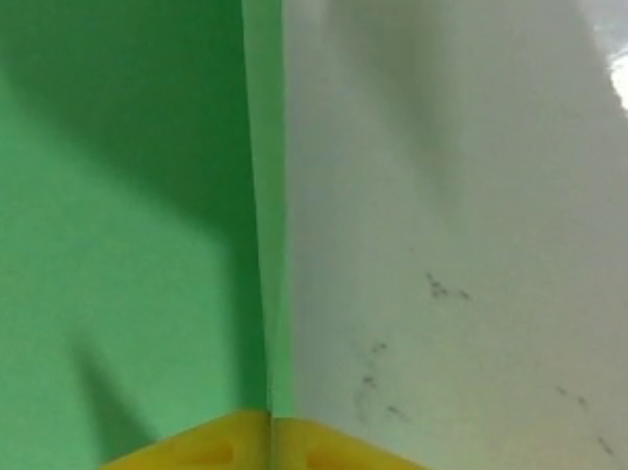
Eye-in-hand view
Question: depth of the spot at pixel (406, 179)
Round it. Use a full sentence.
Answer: Measured from the camera, the spot at pixel (406, 179) is 4 inches away.

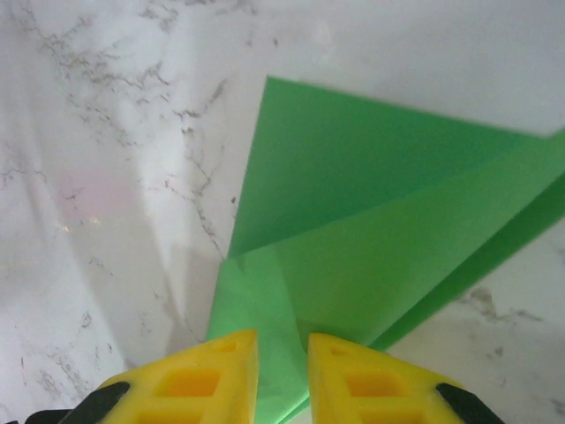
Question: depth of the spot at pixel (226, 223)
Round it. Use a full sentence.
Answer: Measured from the camera, the spot at pixel (226, 223) is 5 inches away.

